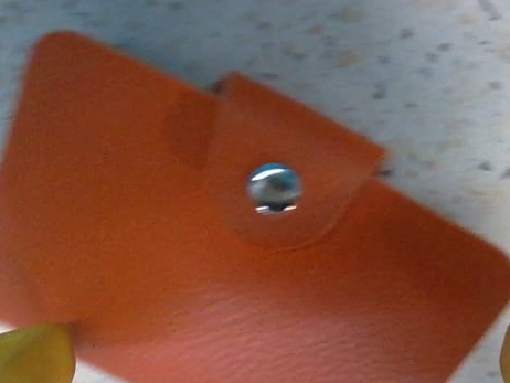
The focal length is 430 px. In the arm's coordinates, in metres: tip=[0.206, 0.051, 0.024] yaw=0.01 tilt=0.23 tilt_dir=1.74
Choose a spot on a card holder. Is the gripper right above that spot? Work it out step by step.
Card holder: at (234, 290)
Spot straight below the gripper: (287, 325)
Offset right in the image ~ -0.012 m
Offset up in the image ~ 0.008 m
Image right, in the arm's axes = (cos(yaw), sin(yaw)) = (cos(0.01), sin(0.01)) = (1.000, 0.010)
Image up, in the arm's axes = (-sin(yaw), cos(yaw)) = (-0.010, 1.000)
Move = offset right * image right + offset up * image up = -0.012 * (1.000, 0.010) + 0.008 * (-0.010, 1.000) = (-0.012, 0.008) m
Target = tip + move = (0.206, 0.051) + (-0.012, 0.008) = (0.194, 0.059) m
Distance to move = sqrt((-0.012)**2 + 0.008**2) = 0.014 m
Lined up (within 0.02 m)? 0.014 < 0.02, so yes
